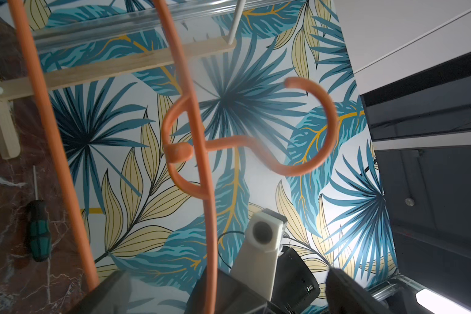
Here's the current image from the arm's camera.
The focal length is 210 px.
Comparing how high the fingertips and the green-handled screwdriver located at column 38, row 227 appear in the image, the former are lower.
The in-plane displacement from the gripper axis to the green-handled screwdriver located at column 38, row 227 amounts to 12.9 in to the left and 6.7 in down.
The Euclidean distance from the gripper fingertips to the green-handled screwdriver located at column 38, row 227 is 16.7 in.
